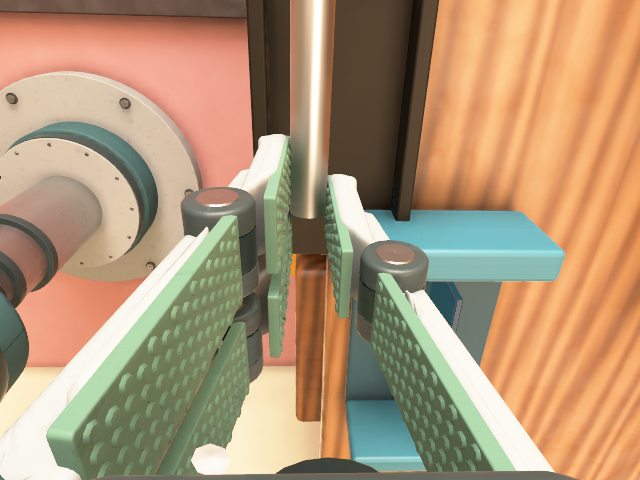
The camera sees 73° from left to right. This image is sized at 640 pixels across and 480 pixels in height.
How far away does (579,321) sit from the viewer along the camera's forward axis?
1.255 feet

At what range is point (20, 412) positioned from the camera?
127.6 centimetres

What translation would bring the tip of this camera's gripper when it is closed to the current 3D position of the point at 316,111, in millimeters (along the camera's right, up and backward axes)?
(3, 42, 12)

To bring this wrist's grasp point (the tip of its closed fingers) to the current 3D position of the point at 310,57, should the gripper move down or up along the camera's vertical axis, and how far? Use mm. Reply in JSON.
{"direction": "up", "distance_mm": 58}

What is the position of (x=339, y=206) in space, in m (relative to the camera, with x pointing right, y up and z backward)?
(0.007, 0.012, -0.158)

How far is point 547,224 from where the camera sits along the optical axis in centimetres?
33.6

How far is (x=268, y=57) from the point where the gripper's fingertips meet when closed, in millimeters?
134

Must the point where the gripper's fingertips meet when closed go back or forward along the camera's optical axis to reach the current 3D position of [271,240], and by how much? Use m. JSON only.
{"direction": "back", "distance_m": 0.048}

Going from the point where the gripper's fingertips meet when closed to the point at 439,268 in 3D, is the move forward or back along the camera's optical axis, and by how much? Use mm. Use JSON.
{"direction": "forward", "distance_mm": 87}

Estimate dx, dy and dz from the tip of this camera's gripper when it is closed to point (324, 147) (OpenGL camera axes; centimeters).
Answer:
(0.7, 3.0, 0.3)

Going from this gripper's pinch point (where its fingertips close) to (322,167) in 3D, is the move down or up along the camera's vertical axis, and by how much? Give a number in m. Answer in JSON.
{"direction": "up", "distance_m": 0.023}

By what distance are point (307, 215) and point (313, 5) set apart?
7.8 centimetres

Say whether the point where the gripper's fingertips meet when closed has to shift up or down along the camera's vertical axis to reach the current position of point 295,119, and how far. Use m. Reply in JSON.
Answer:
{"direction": "up", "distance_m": 0.040}

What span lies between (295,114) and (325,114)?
0.038 ft

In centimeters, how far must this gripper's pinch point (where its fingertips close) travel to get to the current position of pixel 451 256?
12.0

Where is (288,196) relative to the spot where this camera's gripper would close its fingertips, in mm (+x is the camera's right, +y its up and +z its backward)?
(-8, 11, -4)

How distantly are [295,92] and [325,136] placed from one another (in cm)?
2.0

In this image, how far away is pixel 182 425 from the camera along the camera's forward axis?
0.308ft

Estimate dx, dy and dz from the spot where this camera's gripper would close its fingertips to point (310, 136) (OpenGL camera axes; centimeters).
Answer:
(0.1, 3.3, 0.8)

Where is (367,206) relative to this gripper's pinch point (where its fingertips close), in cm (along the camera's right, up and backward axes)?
(3.9, 1.7, -13.6)
